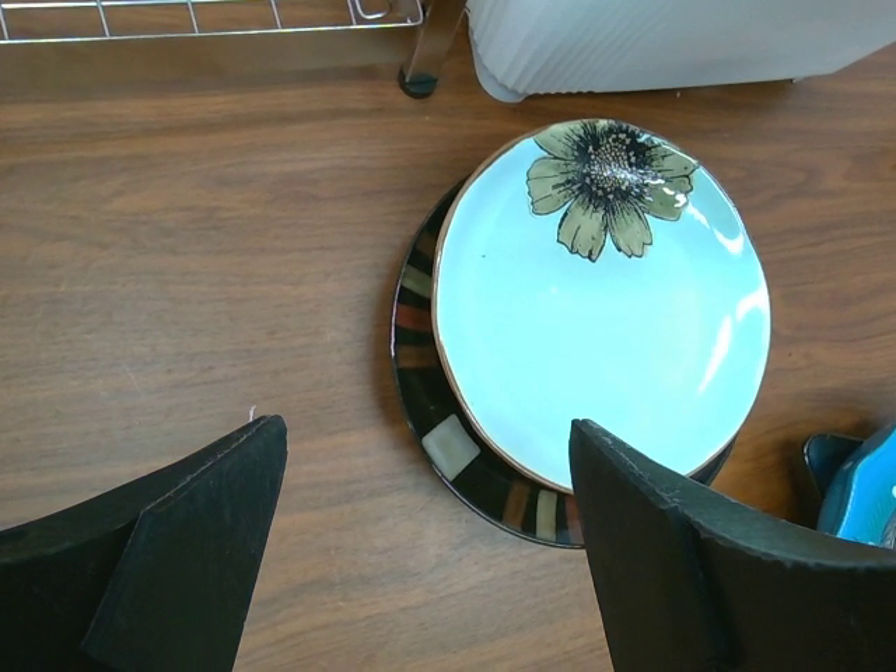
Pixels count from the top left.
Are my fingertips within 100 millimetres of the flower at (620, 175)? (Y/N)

N

